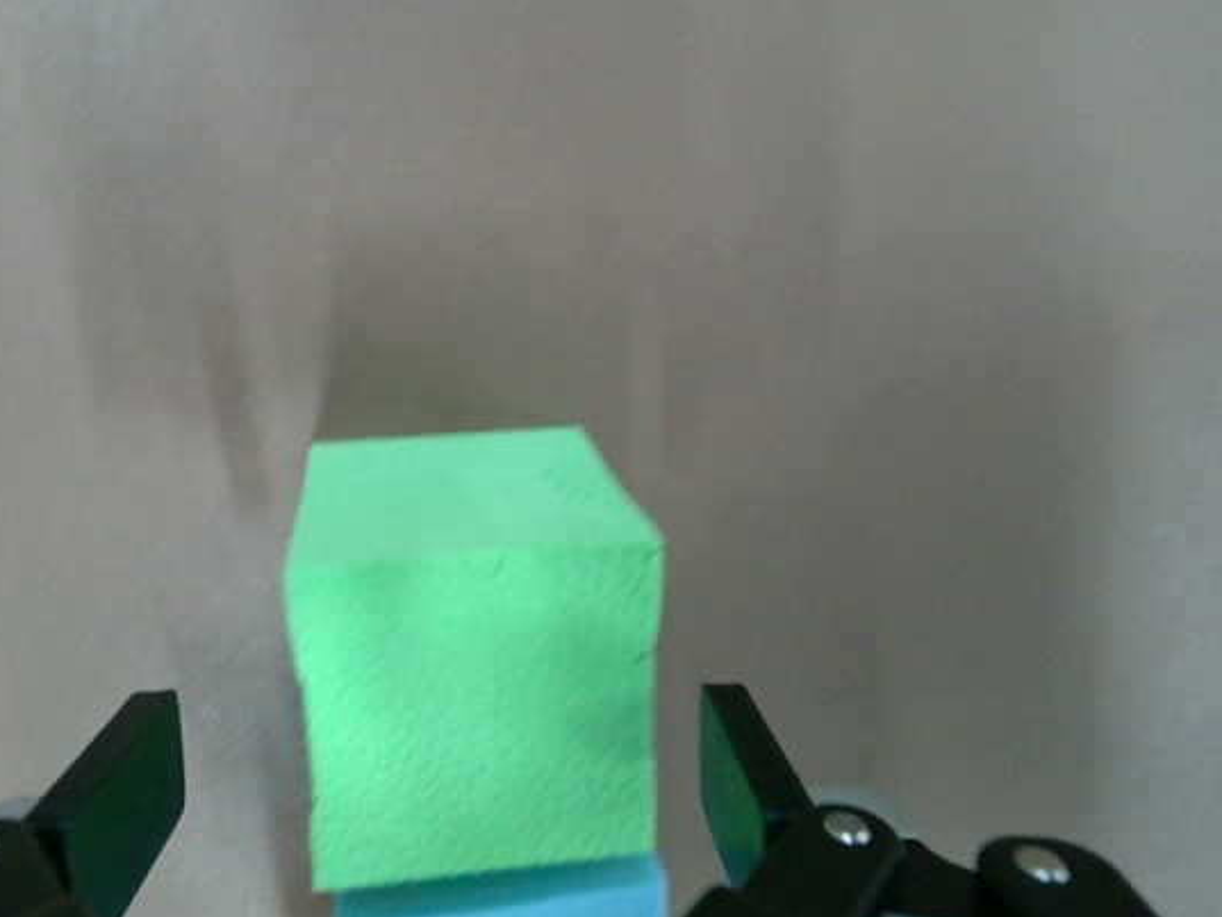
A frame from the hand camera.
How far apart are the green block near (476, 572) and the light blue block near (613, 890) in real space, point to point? They're about 5.5 cm apart.
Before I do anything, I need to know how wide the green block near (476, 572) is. It measures about 5.2 cm.
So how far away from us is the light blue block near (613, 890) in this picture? About 13.3 cm.
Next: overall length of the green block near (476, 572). 7.5 cm or so.
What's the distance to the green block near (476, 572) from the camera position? About 12.5 cm from the camera.
